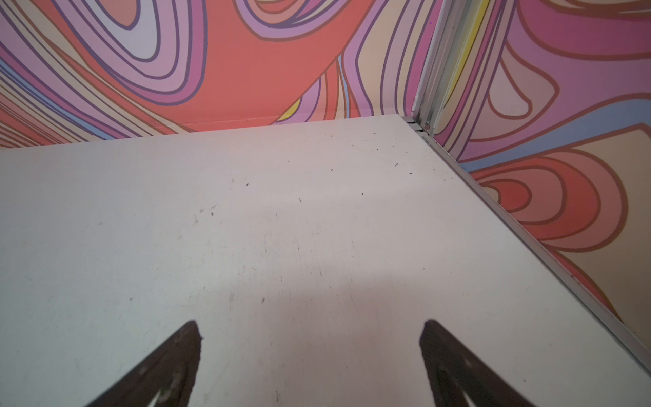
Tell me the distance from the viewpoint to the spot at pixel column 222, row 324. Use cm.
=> About 17.0 cm.
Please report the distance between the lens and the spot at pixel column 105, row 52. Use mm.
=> About 316 mm.
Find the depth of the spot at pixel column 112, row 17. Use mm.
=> About 296 mm.
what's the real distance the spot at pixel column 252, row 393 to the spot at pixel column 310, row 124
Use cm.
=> About 34.6 cm.
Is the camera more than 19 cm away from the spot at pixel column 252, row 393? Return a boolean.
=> False
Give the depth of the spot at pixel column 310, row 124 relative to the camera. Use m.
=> About 0.392 m.
